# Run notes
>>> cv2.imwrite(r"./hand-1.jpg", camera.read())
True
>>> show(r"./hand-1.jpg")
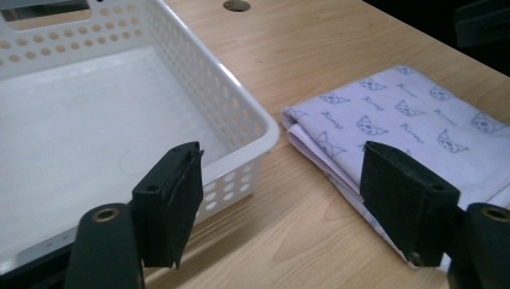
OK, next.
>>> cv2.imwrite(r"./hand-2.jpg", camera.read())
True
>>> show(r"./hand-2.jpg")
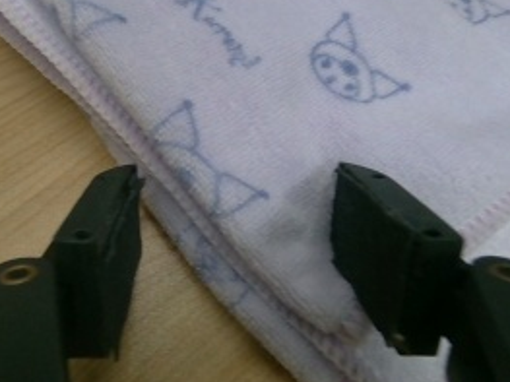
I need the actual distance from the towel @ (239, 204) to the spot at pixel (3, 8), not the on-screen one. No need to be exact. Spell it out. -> eight centimetres
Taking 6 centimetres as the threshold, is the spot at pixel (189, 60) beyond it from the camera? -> yes
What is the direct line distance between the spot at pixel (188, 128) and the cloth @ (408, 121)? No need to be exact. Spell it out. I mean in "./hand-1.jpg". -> twenty-three centimetres
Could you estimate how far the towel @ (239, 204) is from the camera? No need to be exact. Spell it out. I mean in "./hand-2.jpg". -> nine centimetres
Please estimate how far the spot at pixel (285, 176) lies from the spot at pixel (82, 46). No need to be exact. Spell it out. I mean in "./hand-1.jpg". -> twenty-nine centimetres
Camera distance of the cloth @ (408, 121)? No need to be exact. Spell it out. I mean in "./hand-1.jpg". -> twenty-seven centimetres
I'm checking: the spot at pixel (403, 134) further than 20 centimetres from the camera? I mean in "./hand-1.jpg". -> yes
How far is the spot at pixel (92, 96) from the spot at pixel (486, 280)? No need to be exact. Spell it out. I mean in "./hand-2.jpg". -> nine centimetres
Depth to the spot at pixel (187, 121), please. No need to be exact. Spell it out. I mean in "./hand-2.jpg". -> ten centimetres
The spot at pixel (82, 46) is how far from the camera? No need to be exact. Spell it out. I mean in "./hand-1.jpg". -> thirty-one centimetres
